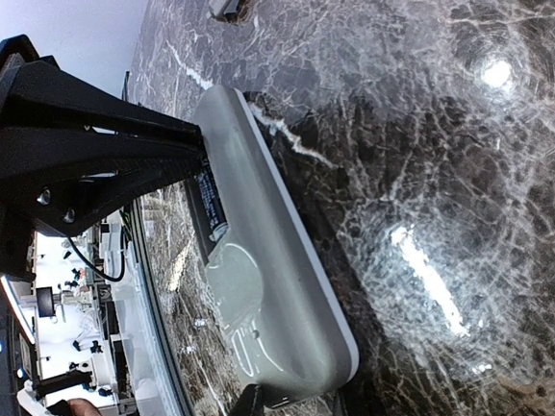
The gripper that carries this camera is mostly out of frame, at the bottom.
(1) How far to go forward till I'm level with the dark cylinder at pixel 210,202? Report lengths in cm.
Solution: About 5.0 cm
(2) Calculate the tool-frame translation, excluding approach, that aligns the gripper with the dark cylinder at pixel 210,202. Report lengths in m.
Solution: Left by 0.033 m and up by 0.045 m
